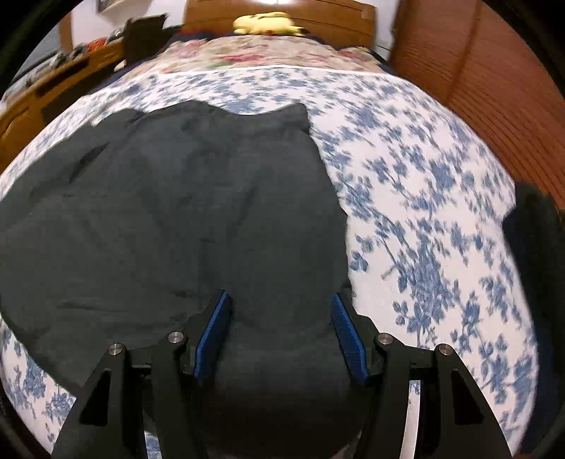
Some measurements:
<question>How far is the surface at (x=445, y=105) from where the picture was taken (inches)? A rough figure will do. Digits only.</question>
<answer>25</answer>
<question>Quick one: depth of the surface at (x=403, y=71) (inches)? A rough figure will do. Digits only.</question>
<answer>37</answer>
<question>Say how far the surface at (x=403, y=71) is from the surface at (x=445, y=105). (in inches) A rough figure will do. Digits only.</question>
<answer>22</answer>
